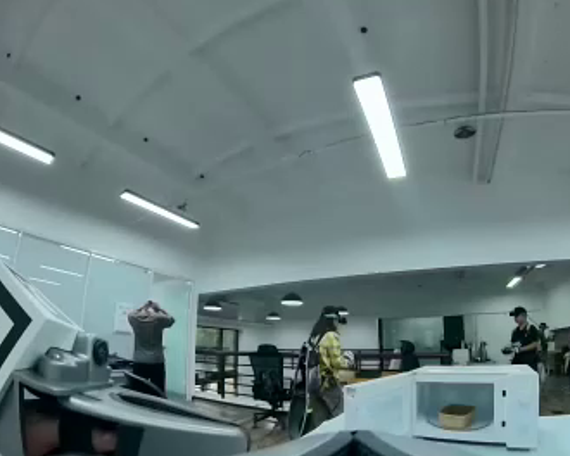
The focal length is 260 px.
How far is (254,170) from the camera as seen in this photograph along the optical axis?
4.12 meters

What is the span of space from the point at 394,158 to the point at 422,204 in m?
1.52

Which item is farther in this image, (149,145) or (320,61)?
(149,145)

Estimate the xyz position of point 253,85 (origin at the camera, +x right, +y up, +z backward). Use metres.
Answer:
(-0.391, 1.571, -2.926)

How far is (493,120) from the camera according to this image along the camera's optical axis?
7.284ft

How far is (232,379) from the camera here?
4605 millimetres

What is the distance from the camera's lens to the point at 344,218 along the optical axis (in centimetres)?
406.3

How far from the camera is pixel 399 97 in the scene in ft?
8.76

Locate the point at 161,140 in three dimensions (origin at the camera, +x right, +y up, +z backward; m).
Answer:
(-1.716, 1.239, -3.708)

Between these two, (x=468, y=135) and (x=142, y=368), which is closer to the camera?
(x=468, y=135)

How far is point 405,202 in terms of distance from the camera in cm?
362.5

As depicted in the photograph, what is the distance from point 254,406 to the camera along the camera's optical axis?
142.53 inches

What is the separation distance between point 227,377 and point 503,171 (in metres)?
5.87

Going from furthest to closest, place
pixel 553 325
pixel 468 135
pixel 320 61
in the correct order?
1. pixel 553 325
2. pixel 320 61
3. pixel 468 135

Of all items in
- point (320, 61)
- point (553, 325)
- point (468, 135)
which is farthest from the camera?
point (553, 325)

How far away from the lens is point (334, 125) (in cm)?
326.7

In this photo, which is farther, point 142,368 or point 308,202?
point 308,202

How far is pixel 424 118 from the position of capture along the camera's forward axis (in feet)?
9.21

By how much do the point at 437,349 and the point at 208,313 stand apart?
476.8cm

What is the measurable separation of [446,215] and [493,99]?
164.0 cm

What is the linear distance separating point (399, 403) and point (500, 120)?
9.651ft

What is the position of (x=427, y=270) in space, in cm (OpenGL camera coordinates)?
(191.1, -51.1, -315.7)

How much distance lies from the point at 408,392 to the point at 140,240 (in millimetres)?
4919
